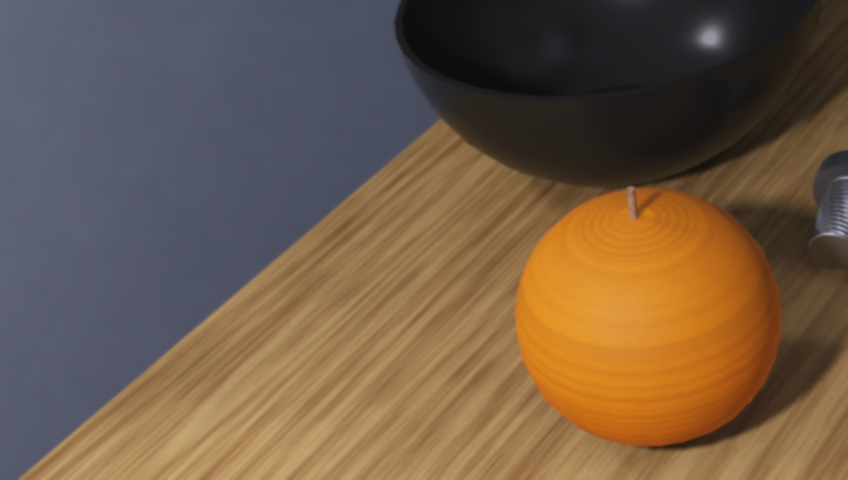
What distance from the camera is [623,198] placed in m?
0.439

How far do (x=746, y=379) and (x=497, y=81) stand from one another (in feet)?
0.773

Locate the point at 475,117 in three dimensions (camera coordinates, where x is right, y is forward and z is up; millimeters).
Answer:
(18, 529, 44)

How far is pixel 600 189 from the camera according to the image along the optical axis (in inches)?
22.58

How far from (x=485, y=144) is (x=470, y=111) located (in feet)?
0.062

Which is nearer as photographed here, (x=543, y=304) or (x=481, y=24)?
(x=543, y=304)

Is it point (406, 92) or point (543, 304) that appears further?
point (406, 92)

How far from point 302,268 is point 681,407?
7.68 inches

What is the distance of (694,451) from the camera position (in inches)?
17.72

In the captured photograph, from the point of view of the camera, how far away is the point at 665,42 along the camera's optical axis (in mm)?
631

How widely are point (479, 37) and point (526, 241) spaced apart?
0.113m

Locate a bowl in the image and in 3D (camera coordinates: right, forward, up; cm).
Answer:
(603,63), at (7.7, 63.6, 7.6)

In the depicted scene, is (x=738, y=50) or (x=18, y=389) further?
(x=18, y=389)

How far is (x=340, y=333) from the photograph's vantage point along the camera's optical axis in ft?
1.740

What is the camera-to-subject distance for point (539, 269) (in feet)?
1.426

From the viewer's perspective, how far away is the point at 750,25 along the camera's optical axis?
0.604 m

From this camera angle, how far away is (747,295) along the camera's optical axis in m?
0.418

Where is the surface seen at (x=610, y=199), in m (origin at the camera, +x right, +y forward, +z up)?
(0.056, 0.441, 0.012)
